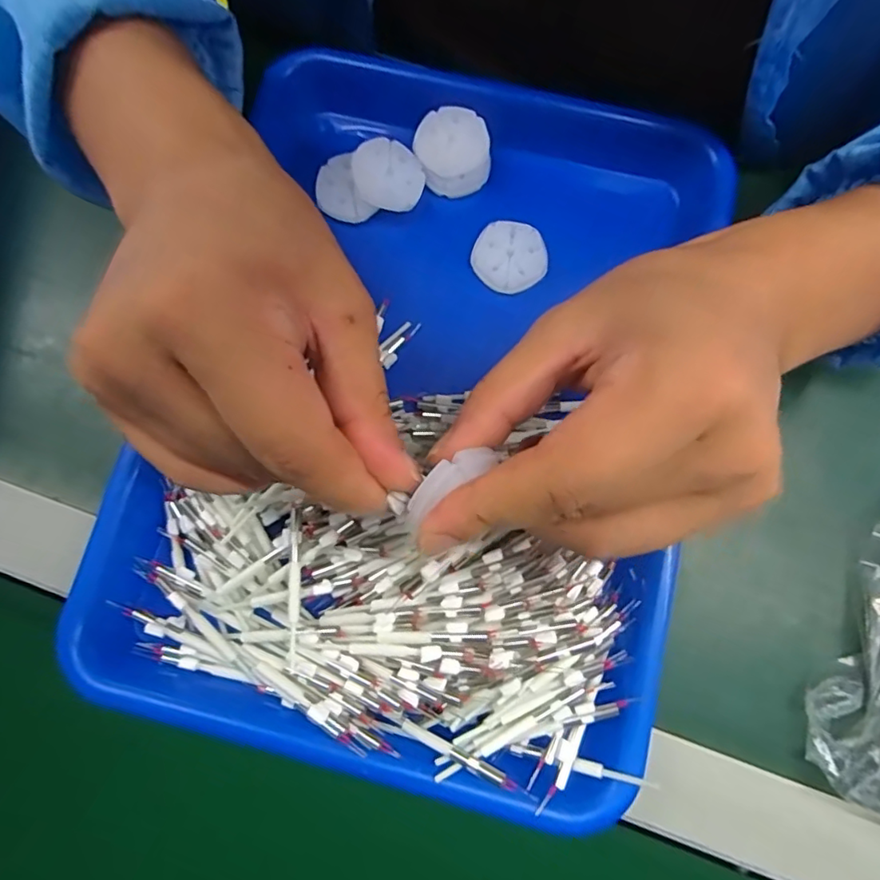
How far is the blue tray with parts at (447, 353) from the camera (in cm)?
27.4
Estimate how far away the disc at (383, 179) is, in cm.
28.5
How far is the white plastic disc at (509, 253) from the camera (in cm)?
28.3
